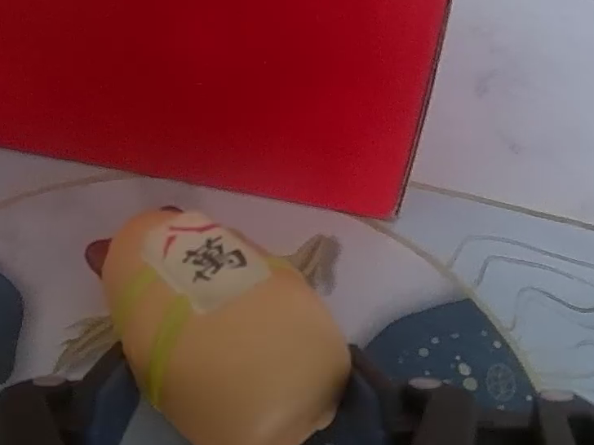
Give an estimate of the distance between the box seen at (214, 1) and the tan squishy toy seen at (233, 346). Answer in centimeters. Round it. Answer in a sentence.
The real-world distance between the box seen at (214, 1) and the tan squishy toy seen at (233, 346) is approximately 11 centimeters.

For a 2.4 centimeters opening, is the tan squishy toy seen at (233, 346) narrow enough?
No.

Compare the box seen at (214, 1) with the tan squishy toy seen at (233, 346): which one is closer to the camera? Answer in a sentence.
Weighing the box seen at (214, 1) against the tan squishy toy seen at (233, 346) for camera distance, the nearer is the tan squishy toy.

